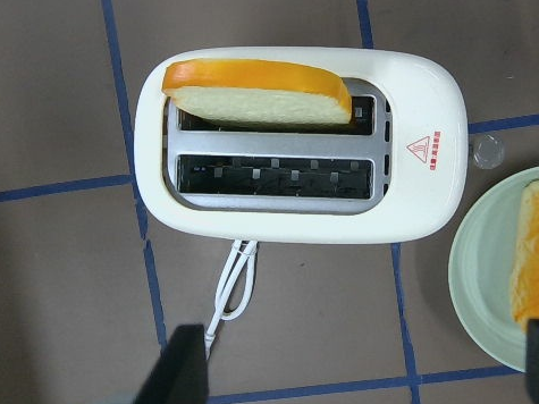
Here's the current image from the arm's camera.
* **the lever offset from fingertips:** 9.7 cm right, then 3.5 cm up, then 19.6 cm forward.
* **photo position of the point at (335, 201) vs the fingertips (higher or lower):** Higher.
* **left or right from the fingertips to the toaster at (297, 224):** Left.
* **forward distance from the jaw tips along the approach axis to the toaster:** 18.3 cm.
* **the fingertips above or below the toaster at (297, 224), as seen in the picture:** Below.
